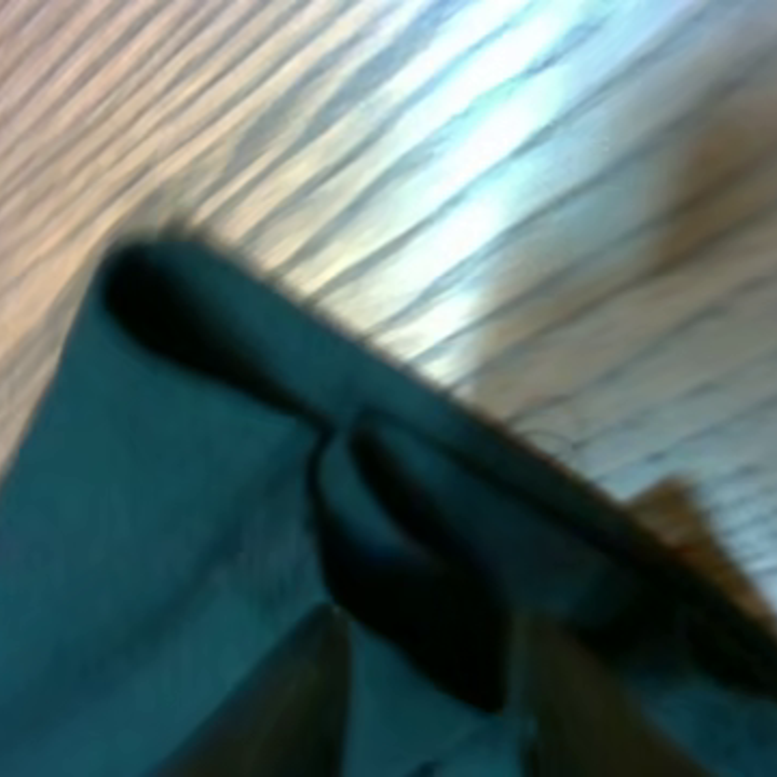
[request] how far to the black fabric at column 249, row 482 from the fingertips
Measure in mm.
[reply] 69
